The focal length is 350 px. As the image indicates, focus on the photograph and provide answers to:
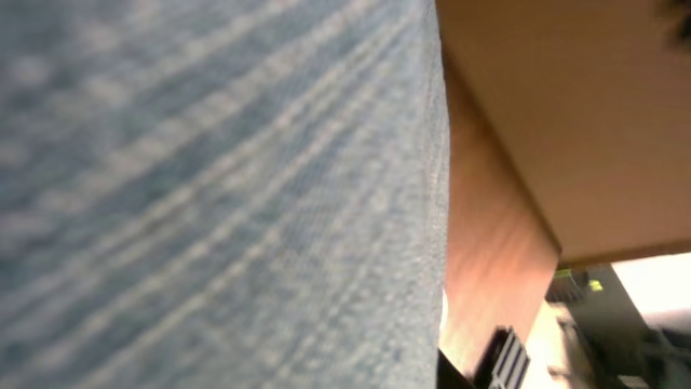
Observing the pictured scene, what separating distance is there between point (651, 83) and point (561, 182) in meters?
0.220

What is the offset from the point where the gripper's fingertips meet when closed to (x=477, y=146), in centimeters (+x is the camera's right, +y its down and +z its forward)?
(25.6, -13.0, 58.8)

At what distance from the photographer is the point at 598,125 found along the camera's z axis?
0.626 m

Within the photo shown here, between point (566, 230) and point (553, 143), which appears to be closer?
point (553, 143)

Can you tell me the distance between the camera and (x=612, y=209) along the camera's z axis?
0.676 m

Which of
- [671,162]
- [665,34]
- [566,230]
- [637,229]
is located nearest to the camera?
[665,34]

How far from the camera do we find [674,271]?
5.318ft

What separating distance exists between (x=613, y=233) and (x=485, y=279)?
13.96 inches

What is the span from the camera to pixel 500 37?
0.653 metres

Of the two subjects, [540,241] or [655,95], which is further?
[540,241]

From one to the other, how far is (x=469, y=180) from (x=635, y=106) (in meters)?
0.298

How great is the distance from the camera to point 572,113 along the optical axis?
642mm

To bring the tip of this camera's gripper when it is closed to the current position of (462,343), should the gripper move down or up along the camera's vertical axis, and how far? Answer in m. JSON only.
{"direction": "down", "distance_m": 0.165}

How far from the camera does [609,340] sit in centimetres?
196.3

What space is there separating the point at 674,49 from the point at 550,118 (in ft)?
0.626

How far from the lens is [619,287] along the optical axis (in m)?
1.798

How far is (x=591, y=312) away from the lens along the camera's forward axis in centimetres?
195.4

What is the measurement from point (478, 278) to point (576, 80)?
0.396 metres

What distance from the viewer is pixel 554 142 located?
2.238 ft

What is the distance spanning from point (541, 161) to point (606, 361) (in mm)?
2023

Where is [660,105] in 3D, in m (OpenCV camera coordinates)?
(0.510, -0.147, 0.565)

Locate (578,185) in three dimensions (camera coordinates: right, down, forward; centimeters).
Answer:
(46.0, -2.0, 69.2)

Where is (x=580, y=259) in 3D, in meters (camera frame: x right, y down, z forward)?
(0.507, 0.140, 0.755)

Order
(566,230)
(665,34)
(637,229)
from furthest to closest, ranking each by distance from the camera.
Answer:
1. (566,230)
2. (637,229)
3. (665,34)

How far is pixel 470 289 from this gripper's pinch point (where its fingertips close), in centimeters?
47.4

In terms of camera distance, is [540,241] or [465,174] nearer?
[465,174]
